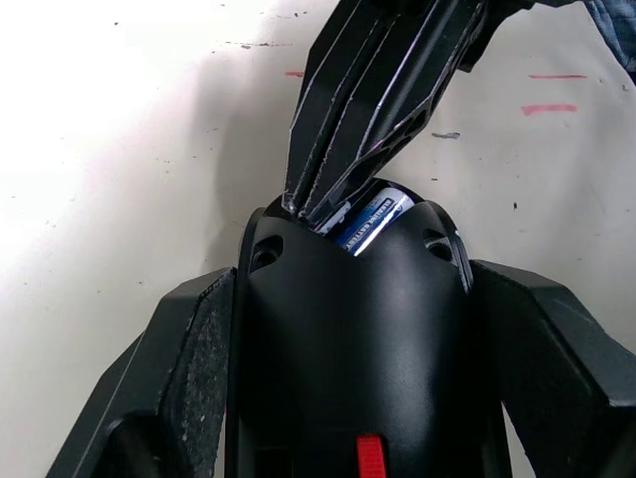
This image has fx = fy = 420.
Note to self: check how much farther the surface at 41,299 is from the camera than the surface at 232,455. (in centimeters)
4.2
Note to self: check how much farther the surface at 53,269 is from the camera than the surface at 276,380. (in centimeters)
4.2
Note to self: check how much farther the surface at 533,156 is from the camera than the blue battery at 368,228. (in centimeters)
4.8
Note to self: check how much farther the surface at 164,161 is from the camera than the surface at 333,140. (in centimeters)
4.9
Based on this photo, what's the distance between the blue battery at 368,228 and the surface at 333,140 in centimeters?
2.1
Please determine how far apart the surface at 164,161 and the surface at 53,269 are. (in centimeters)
4.9
